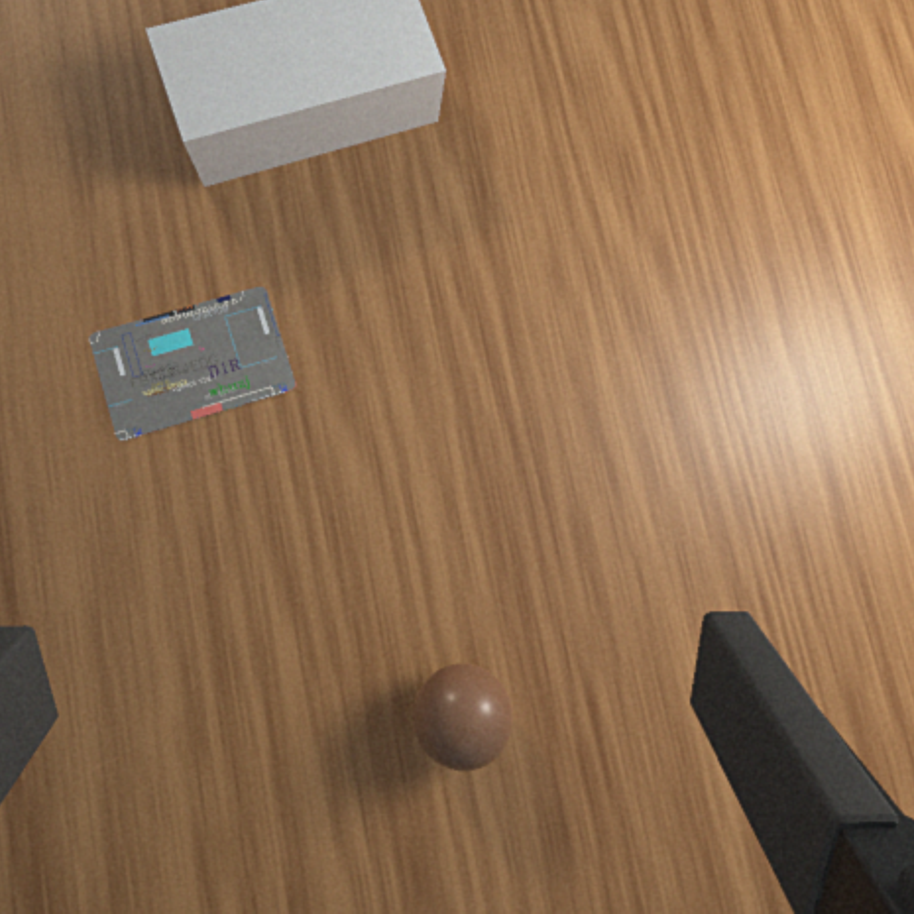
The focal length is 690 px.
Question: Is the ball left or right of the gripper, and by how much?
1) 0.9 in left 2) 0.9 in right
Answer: 2

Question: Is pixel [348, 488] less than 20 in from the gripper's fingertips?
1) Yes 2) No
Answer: 1

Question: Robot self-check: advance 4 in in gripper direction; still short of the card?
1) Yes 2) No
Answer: 1

